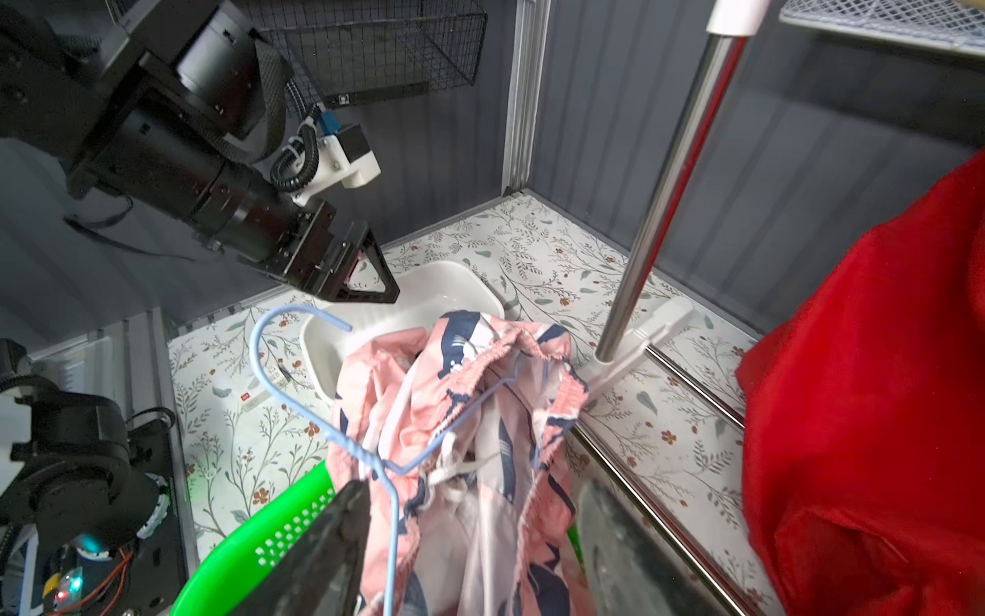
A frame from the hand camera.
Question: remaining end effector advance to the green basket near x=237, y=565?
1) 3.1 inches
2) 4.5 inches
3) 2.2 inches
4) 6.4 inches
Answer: 1) 3.1 inches

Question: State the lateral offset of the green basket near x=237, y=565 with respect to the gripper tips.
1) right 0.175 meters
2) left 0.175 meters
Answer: 2) left 0.175 meters

